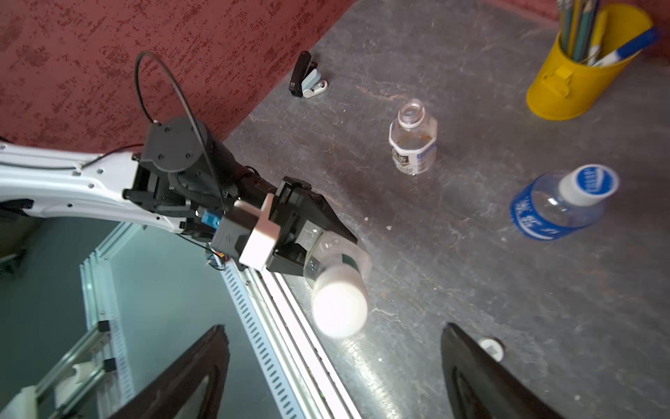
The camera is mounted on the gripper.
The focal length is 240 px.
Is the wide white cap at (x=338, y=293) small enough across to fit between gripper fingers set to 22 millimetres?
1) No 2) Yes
1) No
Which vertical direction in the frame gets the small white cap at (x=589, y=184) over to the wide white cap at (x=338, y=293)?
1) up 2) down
2) down
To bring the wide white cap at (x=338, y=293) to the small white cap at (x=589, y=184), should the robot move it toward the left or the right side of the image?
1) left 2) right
2) right
